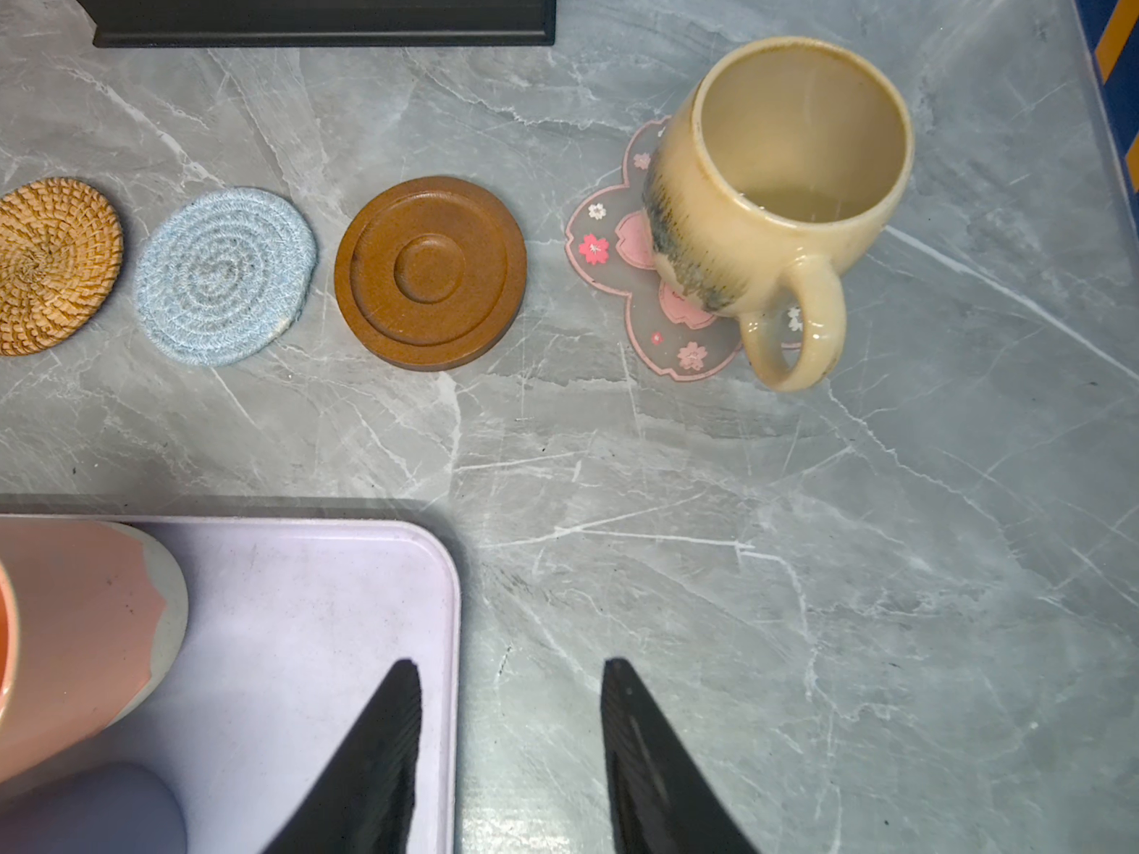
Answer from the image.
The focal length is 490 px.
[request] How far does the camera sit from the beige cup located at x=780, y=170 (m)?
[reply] Approximately 0.254 m
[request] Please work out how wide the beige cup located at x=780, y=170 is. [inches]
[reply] Approximately 3.6 in
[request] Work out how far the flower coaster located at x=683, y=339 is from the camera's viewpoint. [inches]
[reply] Approximately 10.5 in
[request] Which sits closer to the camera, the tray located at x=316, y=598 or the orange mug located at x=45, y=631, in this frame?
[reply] The orange mug
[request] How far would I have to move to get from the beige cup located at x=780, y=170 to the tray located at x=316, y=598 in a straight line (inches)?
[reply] Approximately 12.4 in
